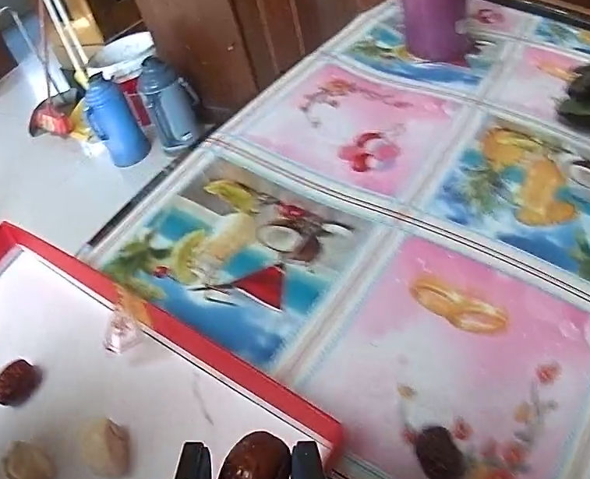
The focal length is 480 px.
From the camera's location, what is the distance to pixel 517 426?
7.43 inches

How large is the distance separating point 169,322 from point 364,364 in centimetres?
9.4

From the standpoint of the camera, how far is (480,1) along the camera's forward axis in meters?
0.51

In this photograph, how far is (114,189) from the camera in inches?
63.67

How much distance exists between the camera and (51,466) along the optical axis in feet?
0.61

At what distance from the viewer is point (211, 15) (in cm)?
137.4

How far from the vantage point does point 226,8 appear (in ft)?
4.34

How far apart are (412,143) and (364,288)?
131mm

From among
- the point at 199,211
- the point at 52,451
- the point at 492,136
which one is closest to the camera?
the point at 52,451

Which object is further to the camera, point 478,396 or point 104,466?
point 478,396

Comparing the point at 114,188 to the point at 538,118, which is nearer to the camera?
the point at 538,118

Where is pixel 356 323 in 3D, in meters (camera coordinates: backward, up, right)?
(-0.239, -0.042, 0.031)

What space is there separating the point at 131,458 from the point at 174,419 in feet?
0.09

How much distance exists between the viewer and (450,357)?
0.22 m

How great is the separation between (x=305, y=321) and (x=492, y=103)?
24.5cm

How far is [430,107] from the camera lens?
1.181 ft

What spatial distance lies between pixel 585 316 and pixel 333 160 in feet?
0.62

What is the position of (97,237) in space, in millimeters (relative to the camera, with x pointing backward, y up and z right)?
(-304, 4, -131)

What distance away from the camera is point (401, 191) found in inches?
11.73

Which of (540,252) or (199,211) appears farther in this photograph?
(199,211)

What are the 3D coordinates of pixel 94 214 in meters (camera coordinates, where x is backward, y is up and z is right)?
(-1.543, 0.103, -0.676)

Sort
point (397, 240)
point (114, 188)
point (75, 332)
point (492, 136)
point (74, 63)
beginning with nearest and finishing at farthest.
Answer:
point (75, 332)
point (397, 240)
point (492, 136)
point (114, 188)
point (74, 63)

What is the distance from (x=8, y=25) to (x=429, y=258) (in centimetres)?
455.0
